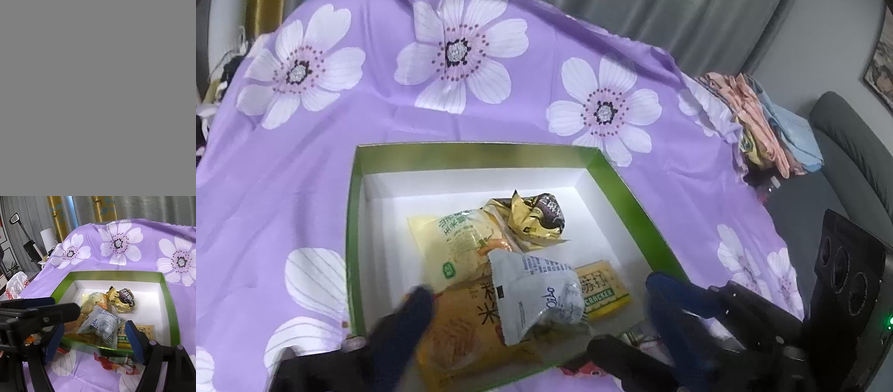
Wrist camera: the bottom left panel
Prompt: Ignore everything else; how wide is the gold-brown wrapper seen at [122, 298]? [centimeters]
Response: Something like 4.9 centimeters.

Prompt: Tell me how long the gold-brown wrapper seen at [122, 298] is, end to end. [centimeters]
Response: About 7.0 centimeters, I think.

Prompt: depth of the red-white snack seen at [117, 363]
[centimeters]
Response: It's 12.1 centimeters away.

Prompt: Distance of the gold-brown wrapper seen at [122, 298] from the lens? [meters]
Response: It's roughly 0.214 meters from the lens.

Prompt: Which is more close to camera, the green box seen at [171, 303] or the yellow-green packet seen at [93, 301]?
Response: The green box is closer.

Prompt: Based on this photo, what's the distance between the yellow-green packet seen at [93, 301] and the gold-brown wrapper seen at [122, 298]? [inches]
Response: Somewhere around 2.6 inches.

